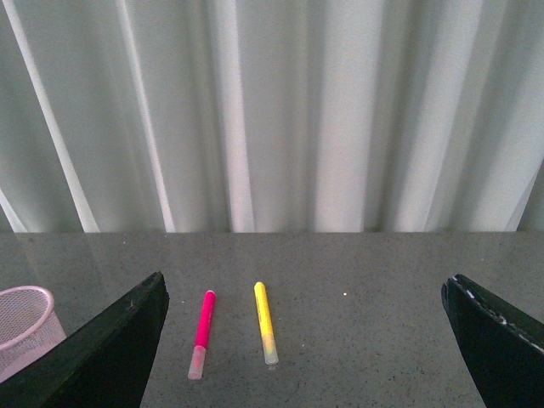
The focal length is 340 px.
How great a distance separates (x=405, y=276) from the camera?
53.5cm

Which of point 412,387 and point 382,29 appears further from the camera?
point 382,29

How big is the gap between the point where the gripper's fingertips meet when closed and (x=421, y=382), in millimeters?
364

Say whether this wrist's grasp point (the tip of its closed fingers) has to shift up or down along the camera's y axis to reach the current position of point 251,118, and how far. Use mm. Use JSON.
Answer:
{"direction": "up", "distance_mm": 167}

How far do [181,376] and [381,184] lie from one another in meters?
0.47

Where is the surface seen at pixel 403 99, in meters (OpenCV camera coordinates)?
(0.218, -0.182, 0.562)

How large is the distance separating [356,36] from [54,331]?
1.750 ft

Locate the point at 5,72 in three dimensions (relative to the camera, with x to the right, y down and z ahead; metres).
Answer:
(-0.433, -0.220, 0.544)

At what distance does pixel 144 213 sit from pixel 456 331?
68.5cm

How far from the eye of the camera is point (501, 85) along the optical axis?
0.55m

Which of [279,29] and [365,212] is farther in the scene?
[365,212]

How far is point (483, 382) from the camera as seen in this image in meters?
0.08

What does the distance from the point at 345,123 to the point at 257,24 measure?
201mm

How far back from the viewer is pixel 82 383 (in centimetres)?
6.4

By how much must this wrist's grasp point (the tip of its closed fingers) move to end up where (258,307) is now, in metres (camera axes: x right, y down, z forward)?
(-0.027, 0.116, 0.371)

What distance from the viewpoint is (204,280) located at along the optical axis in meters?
0.54

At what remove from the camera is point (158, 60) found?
1.661 feet

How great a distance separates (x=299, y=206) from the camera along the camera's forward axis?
667mm

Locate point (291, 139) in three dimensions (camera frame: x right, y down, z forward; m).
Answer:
(0.034, -0.120, 0.595)

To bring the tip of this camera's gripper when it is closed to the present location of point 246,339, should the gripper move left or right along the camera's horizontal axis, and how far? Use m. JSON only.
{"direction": "left", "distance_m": 0.042}

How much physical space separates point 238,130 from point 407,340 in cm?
39.5

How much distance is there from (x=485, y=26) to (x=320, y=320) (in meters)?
0.49

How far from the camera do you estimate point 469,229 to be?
0.67m

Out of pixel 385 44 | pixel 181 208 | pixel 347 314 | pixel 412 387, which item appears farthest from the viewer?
pixel 181 208

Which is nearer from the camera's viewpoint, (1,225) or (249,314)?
(249,314)

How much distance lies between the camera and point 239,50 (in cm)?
48.8

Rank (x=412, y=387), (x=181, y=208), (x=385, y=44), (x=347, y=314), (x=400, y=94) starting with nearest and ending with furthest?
1. (x=412, y=387)
2. (x=347, y=314)
3. (x=385, y=44)
4. (x=400, y=94)
5. (x=181, y=208)
